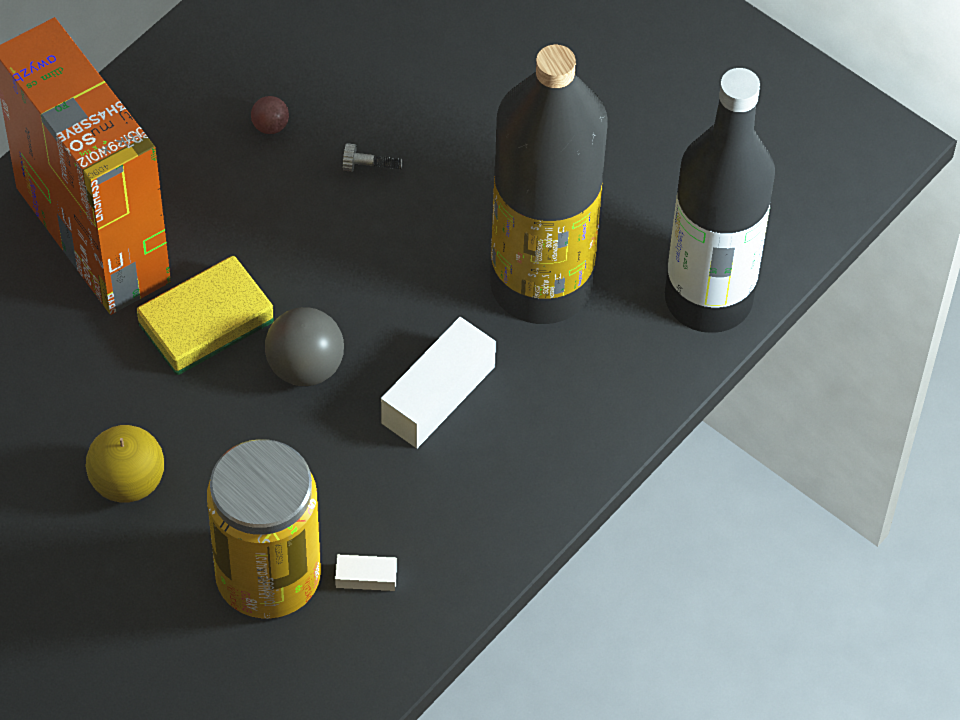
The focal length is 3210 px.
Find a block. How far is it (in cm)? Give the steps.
Position in the image: (366, 572)
Endpoints: (336, 571), (395, 574)
Apparent span = sqrt((395 - 336)**2 + (574 - 571)**2) = 59 px
Actual span ~ 4.7 cm
Depth = focal length * actual span / apparent span = 3210 * 4.7 / 59 = 255.7 cm
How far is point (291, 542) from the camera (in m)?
2.462
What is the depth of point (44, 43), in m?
2.610
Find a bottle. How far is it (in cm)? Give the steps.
Position in the image: (721, 214)
Endpoints: (677, 192), (769, 207)
Apparent span = sqrt((769 - 677)**2 + (207 - 192)**2) = 93 px
Actual span ~ 7.5 cm
Depth = focal length * actual span / apparent span = 3210 * 7.5 / 93 = 258.9 cm
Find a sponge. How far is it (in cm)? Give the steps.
Position in the image: (205, 315)
Endpoints: (153, 344), (257, 286)
Apparent span = sqrt((257 - 153)**2 + (344 - 286)**2) = 119 px
Actual span ~ 10.1 cm
Depth = focal length * actual span / apparent span = 3210 * 10.1 / 119 = 272.4 cm
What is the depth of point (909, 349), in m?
3.182
